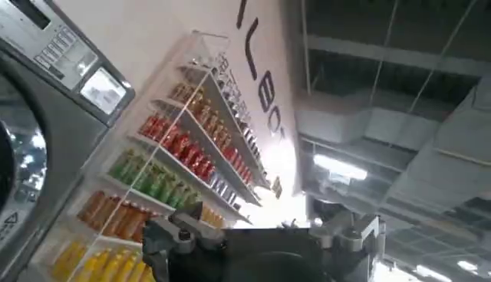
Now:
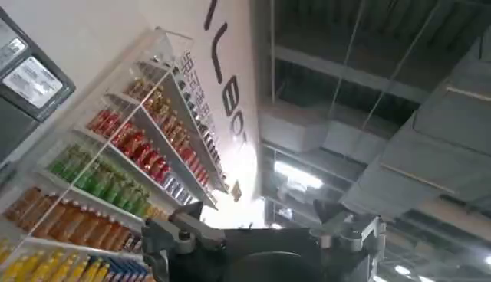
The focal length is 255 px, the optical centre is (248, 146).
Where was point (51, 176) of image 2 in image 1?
[112, 180]
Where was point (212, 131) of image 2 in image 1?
[251, 128]
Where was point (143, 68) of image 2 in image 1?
[184, 72]
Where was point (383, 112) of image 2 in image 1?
[433, 92]
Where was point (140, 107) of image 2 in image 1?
[185, 110]
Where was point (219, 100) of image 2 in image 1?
[255, 97]
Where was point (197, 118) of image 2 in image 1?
[237, 116]
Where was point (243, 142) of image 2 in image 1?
[281, 137]
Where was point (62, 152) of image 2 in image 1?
[119, 158]
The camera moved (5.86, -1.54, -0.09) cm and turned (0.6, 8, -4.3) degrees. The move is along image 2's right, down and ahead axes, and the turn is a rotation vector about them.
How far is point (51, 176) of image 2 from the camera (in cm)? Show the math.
Same point in image 1: (112, 180)
Lens distortion: small
With the camera's turn undone = (112, 180) rotated by (-0.6, -8, 4.3) degrees = (59, 173)
Parallax in x = 59 - 51 = 8 px, too small to triangulate
Depth: about 144.1 cm
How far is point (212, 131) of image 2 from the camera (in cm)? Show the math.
Same point in image 1: (251, 128)
Lens distortion: small
With the camera's turn undone = (251, 128) rotated by (-0.6, -8, 4.3) degrees = (217, 129)
Parallax in x = 217 - 212 = 5 px, too small to triangulate
Depth: about 361.4 cm
